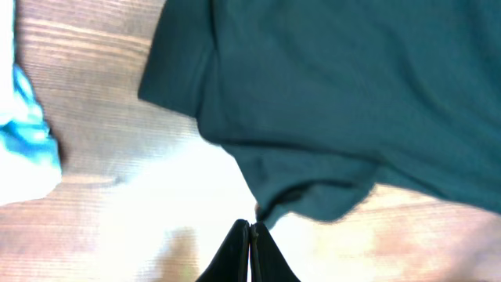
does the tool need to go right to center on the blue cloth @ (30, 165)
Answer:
no
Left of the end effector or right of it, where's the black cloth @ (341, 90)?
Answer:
right
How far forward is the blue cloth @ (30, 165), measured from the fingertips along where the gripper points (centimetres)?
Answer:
14.2
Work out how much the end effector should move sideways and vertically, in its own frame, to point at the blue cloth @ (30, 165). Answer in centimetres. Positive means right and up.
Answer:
(-21.9, -5.9)
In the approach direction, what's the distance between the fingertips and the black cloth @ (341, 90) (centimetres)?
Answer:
24.0
